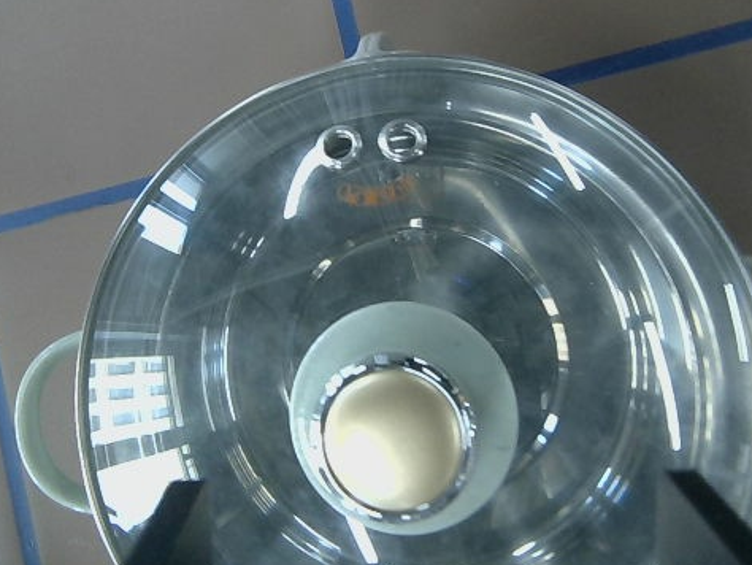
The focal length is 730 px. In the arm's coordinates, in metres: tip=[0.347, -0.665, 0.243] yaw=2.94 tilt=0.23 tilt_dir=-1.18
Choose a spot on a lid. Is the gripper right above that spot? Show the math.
Lid: pixel (418, 307)
Spot straight below the gripper: (436, 455)
Offset right in the image ≈ -0.006 m
Offset up in the image ≈ 0.039 m
Image right, in the arm's axes = (cos(yaw), sin(yaw)) = (cos(2.94), sin(2.94)) = (-0.980, 0.200)
Image up, in the arm's axes = (-sin(yaw), cos(yaw)) = (-0.200, -0.980)
Move = offset right × image right + offset up × image up = -0.006 × (-0.980, 0.200) + 0.039 × (-0.200, -0.980) = (-0.002, -0.039) m
New position = tip + move = (0.347, -0.665) + (-0.002, -0.039) = (0.345, -0.704) m
Length of the move = √((-0.002)² + (-0.039)²) = 0.039 m
Lined up (within 0.02 m)? 0.039 ≥ 0.02, so no
